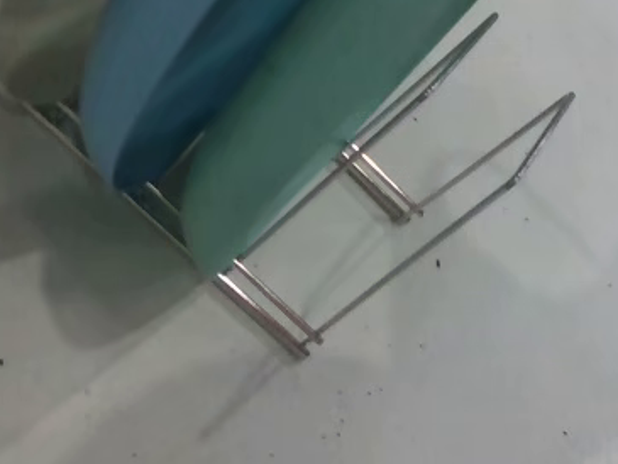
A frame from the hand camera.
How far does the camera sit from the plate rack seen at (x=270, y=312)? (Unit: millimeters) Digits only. 361
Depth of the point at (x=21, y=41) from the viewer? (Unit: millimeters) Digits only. 268
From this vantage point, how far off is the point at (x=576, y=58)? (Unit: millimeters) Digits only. 565
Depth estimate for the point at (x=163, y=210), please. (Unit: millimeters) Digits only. 351
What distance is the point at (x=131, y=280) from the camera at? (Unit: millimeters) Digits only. 335
